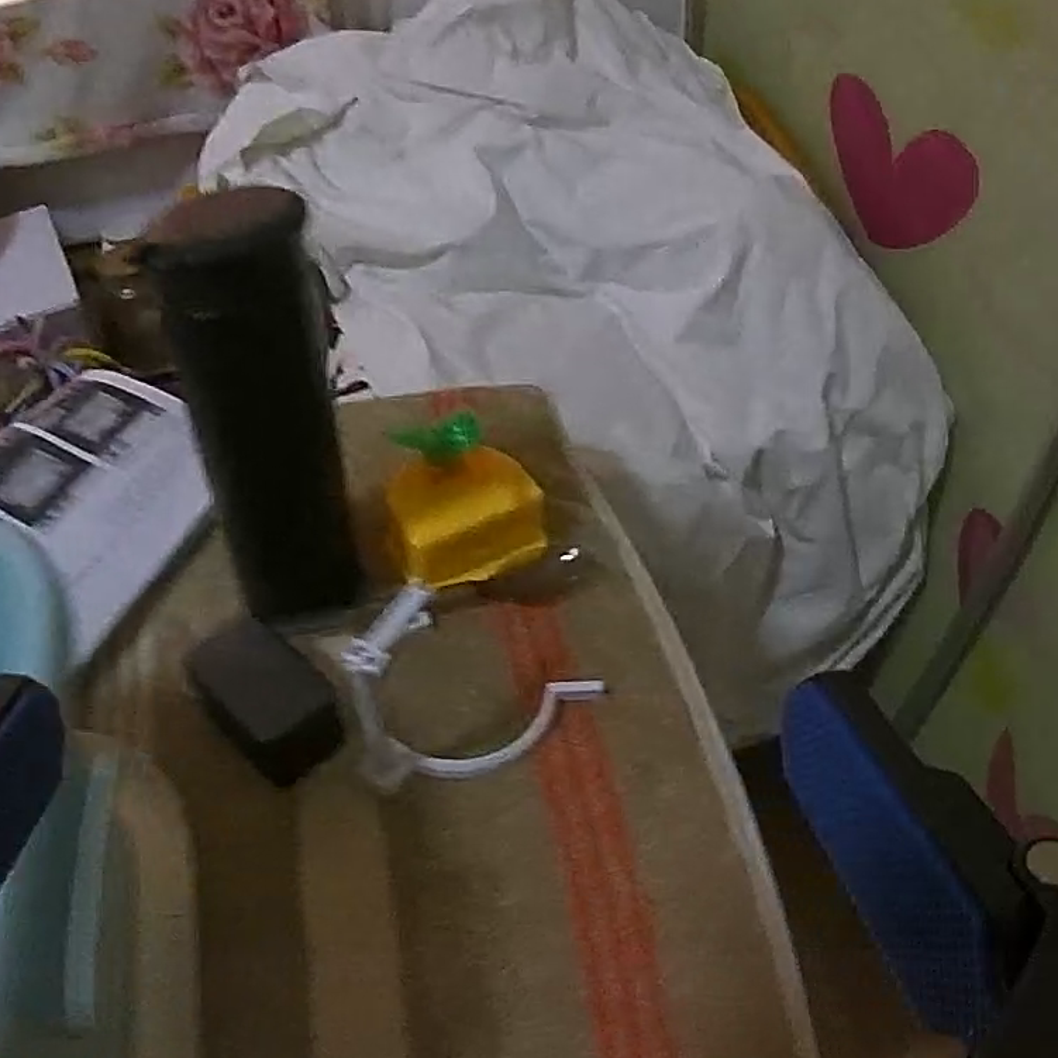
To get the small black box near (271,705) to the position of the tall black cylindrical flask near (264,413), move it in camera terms 0.2cm to the left, 12.1cm up and 0.7cm forward.
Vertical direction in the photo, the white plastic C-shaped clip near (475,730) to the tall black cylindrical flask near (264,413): up.
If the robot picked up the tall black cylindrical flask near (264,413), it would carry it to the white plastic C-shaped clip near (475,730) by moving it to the right in the frame.
